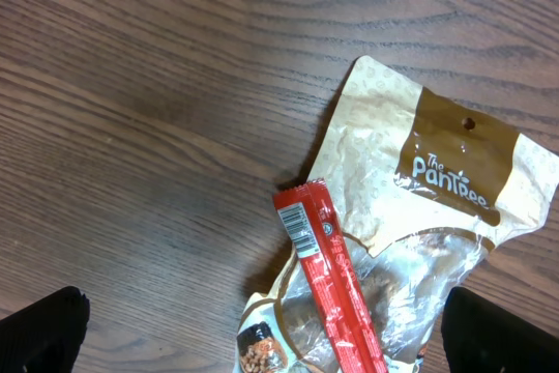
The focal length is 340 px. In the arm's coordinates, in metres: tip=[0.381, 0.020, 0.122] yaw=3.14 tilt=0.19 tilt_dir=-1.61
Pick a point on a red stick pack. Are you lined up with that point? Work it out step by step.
Red stick pack: at (304, 206)
Where the gripper would land: (257, 188)
Gap right in the image ≈ 0.028 m
Gap up in the image ≈ -0.006 m
Image right, in the arm's axes = (cos(yaw), sin(yaw)) = (cos(3.14), sin(3.14)) = (-1.000, 0.002)
Image up, in the arm's axes = (-sin(yaw), cos(yaw)) = (-0.002, -1.000)
Move = gap right × image right + gap up × image up = 0.028 × (-1.000, 0.002) + (-0.006) × (-0.002, -1.000) = (-0.028, 0.006) m
Goal = tip + move = (0.381, 0.020) + (-0.028, 0.006) = (0.353, 0.026) m
Length of the move = √((-0.028)² + 0.006²) = 0.029 m
Lined up (within 0.02 m)? 0.029 ≥ 0.02, so no
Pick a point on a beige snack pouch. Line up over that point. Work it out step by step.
Beige snack pouch: at (442, 180)
Where the gripper would land: (257, 188)
Gap right in the image ≈ 0.106 m
Gap up in the image ≈ 0.012 m
Image right, in the arm's axes = (cos(yaw), sin(yaw)) = (cos(3.14), sin(3.14)) = (-1.000, 0.002)
Image up, in the arm's axes = (-sin(yaw), cos(yaw)) = (-0.002, -1.000)
Move = gap right × image right + gap up × image up = 0.106 × (-1.000, 0.002) + 0.012 × (-0.002, -1.000) = (-0.106, -0.012) m
Goal = tip + move = (0.381, 0.020) + (-0.106, -0.012) = (0.275, 0.008) m
Length of the move = √((-0.106)² + (-0.012)²) = 0.107 m
Lined up to begin with (within 0.02 m)? 0.107 ≥ 0.02, so no
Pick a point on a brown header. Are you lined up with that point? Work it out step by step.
Brown header: at (457, 153)
Where the gripper would land: (257, 188)
Gap right in the image ≈ 0.115 m
Gap up in the image ≈ 0.026 m
Image right, in the arm's axes = (cos(yaw), sin(yaw)) = (cos(3.14), sin(3.14)) = (-1.000, 0.002)
Image up, in the arm's axes = (-sin(yaw), cos(yaw)) = (-0.002, -1.000)
Move = gap right × image right + gap up × image up = 0.115 × (-1.000, 0.002) + 0.026 × (-0.002, -1.000) = (-0.115, -0.026) m
Goal = tip + move = (0.381, 0.020) + (-0.115, -0.026) = (0.266, -0.006) m
Length of the move = √((-0.115)² + (-0.026)²) = 0.118 m
Lined up (within 0.02 m)? 0.118 ≥ 0.02, so no
